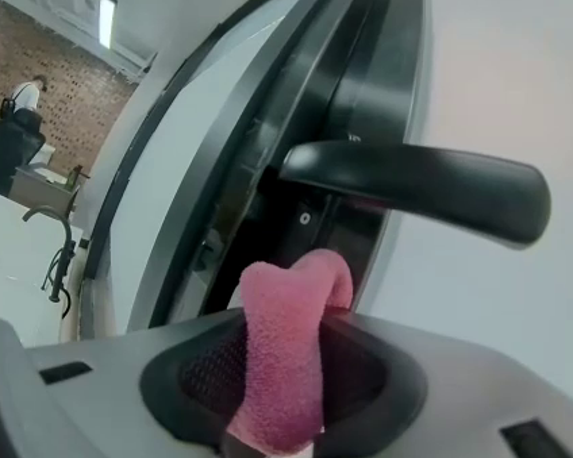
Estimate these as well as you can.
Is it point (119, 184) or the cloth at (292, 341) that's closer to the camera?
the cloth at (292, 341)
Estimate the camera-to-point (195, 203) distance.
14.7 cm
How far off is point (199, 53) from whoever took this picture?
119.4 cm
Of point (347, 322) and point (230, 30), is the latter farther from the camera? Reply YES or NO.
YES
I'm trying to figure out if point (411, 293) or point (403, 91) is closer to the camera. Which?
point (411, 293)
